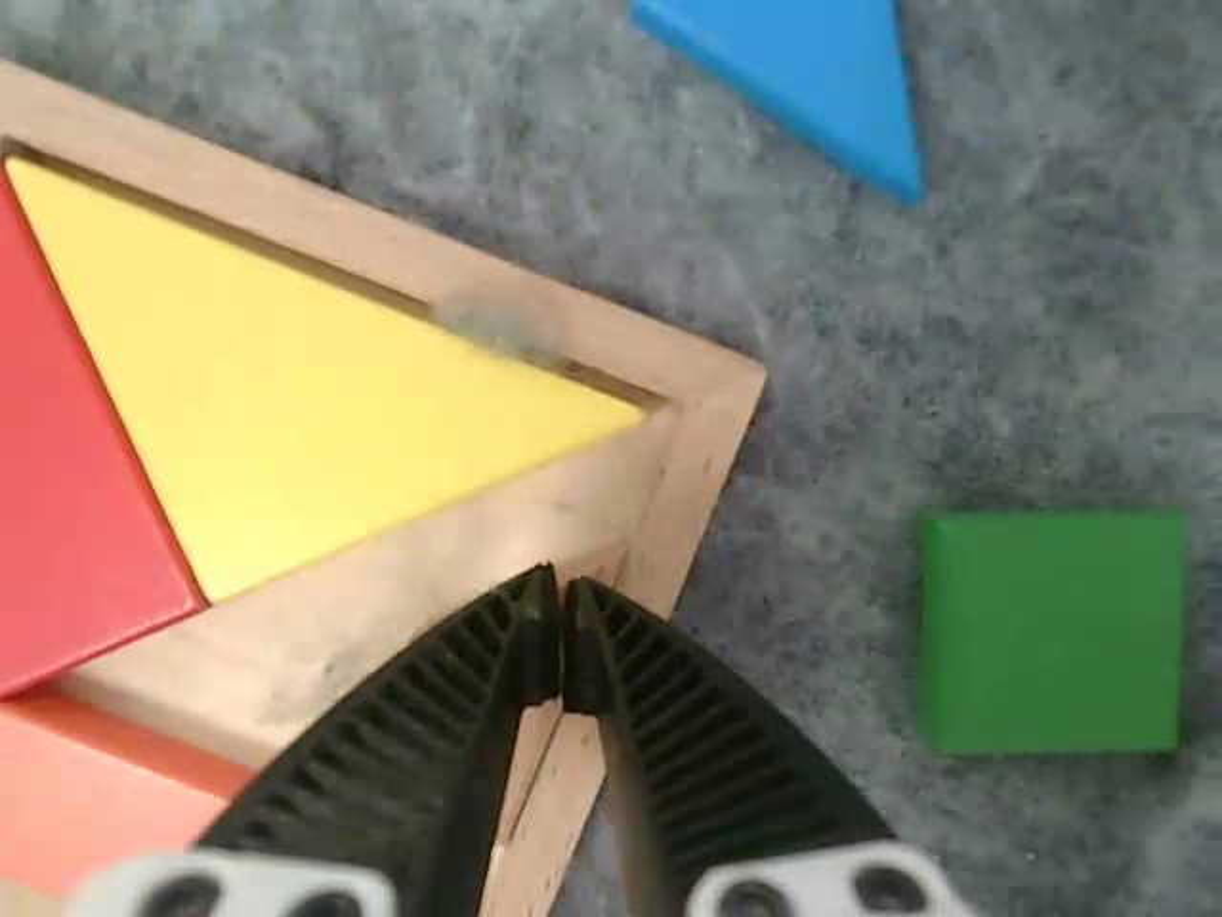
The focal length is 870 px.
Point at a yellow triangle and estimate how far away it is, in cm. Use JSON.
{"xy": [298, 415], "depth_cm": 12.5}
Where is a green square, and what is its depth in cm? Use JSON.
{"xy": [1054, 610], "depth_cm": 12.2}
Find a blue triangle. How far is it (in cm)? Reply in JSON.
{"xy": [816, 62], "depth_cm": 11.7}
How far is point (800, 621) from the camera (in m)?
0.134
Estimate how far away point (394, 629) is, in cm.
13.5
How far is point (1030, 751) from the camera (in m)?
0.125
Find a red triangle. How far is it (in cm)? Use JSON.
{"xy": [96, 574], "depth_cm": 12.7}
